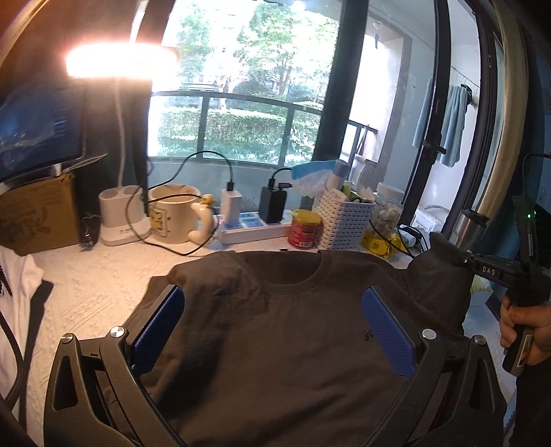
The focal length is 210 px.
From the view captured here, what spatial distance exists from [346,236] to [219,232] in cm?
23.1

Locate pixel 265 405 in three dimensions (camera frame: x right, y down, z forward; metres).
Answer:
(-0.007, 0.160, 0.140)

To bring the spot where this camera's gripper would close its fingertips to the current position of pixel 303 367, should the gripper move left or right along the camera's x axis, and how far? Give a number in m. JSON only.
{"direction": "right", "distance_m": 0.032}

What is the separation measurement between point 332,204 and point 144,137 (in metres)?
0.38

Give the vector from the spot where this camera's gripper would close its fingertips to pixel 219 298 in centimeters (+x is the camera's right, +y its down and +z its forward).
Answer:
(-5.9, 4.3, 8.9)

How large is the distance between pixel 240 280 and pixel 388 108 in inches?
85.05

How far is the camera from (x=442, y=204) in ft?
5.20

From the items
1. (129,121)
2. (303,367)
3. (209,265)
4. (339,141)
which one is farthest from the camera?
(339,141)

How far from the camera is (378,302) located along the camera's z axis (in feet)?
0.29

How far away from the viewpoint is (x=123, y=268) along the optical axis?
0.25 m

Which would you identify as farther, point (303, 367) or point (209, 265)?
point (209, 265)

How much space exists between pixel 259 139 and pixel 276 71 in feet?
0.51

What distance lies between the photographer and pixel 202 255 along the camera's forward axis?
32.2 cm

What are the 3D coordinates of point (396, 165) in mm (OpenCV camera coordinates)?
(1232, -629, 1797)

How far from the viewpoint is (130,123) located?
287 mm

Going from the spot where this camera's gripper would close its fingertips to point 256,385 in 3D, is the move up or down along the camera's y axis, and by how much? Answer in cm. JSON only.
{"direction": "down", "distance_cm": 11.5}

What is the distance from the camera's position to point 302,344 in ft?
0.70

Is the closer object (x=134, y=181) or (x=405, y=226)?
(x=134, y=181)

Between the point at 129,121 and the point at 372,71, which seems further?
the point at 372,71

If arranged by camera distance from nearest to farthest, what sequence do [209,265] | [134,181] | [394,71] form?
[209,265] < [134,181] < [394,71]

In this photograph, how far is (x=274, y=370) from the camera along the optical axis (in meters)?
0.18

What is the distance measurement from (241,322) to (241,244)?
6.71 inches

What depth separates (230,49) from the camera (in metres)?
0.30

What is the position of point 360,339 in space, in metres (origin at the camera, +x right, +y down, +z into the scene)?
(0.111, 0.142, 0.227)

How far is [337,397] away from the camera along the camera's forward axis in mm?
154

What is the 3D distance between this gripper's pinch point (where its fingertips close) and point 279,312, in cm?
14.2

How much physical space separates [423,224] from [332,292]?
1857 millimetres
